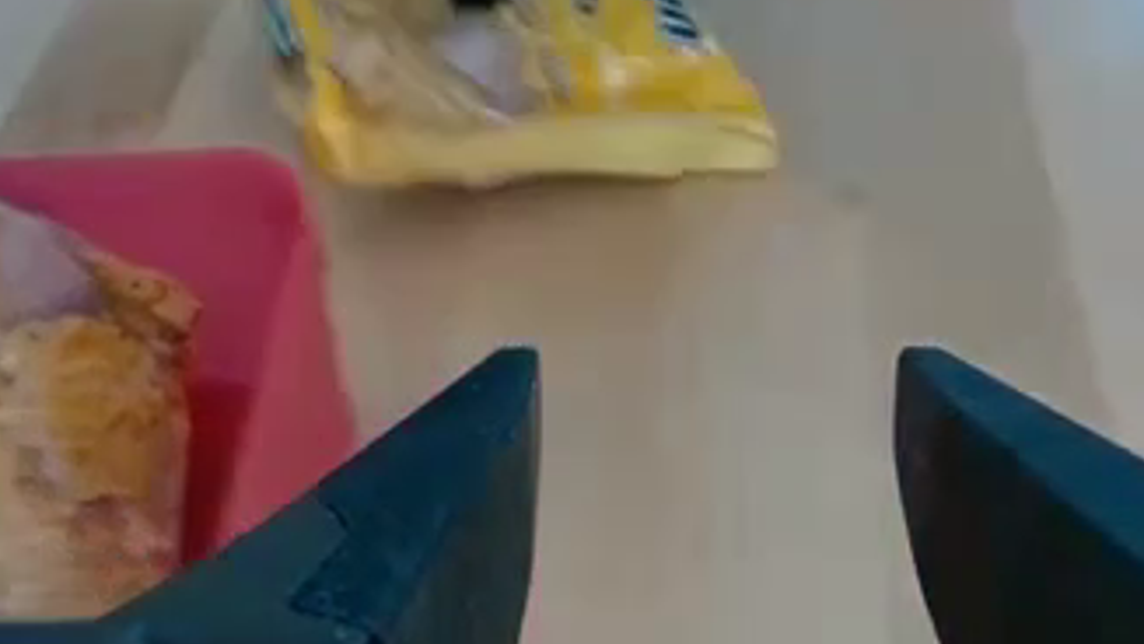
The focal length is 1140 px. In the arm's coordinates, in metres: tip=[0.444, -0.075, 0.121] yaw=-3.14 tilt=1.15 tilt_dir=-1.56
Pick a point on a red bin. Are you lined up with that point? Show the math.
Red bin: pixel (236, 267)
Where the gripper would land if lowered vertically: below the picture
Error right in the picture ≈ -0.087 m
Error up in the picture ≈ 0.087 m
Picture right, in the arm's axes = (cos(yaw), sin(yaw)) = (cos(-3.14), sin(-3.14)) = (-1.000, -0.002)
Picture up, in the arm's axes = (-sin(yaw), cos(yaw)) = (0.002, -1.000)
Move = error right × picture right + error up × picture up = -0.087 × (-1.000, -0.002) + 0.087 × (0.002, -1.000) = (0.087, -0.087) m
Target = tip + move = (0.444, -0.075) + (0.087, -0.087) = (0.531, -0.162) m
Distance to move = √(0.087² + (-0.087)²) = 0.123 m
Lined up (within 0.02 m)? 0.123 ≥ 0.02, so no
